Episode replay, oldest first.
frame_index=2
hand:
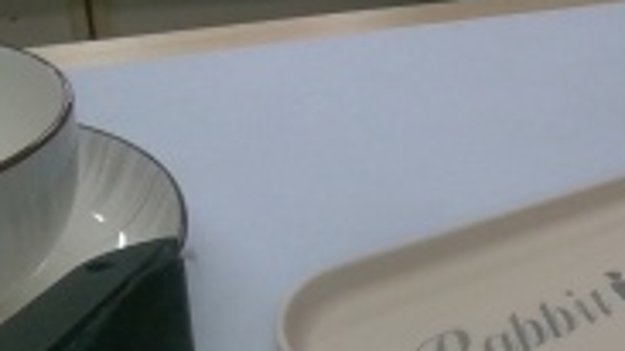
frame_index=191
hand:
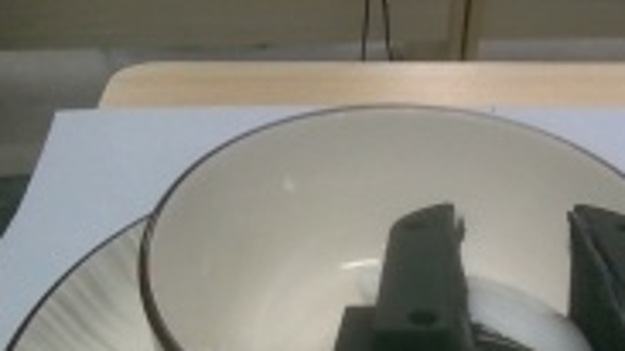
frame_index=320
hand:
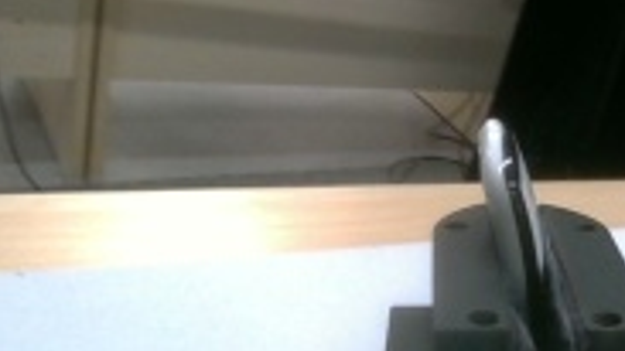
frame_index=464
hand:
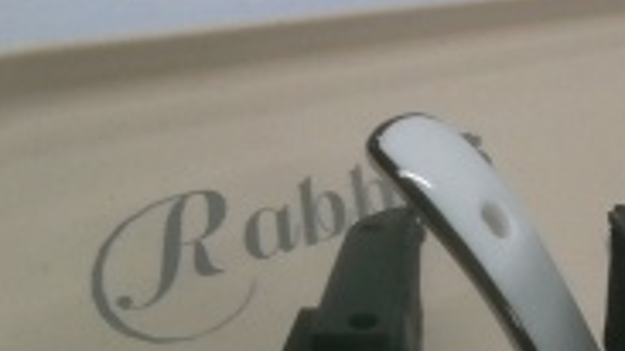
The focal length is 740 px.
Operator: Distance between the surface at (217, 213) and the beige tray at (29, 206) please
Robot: I get 3.4 centimetres.
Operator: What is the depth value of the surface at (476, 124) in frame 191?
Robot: It's roughly 20.0 centimetres from the lens.
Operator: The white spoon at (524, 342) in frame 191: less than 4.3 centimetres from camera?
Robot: no
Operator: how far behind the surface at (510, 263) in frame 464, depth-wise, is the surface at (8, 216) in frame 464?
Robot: Depth difference is 6.4 centimetres.
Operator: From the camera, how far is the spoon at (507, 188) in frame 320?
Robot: 9.3 centimetres.
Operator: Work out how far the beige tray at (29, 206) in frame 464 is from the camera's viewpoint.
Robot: About 15.0 centimetres from the camera.
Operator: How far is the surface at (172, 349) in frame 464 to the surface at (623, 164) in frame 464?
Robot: That's roughly 13.5 centimetres.
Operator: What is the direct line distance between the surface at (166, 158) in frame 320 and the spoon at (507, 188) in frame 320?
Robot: It comes to 163.0 centimetres.
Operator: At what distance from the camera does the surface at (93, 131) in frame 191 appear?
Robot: Roughly 34.4 centimetres from the viewpoint.
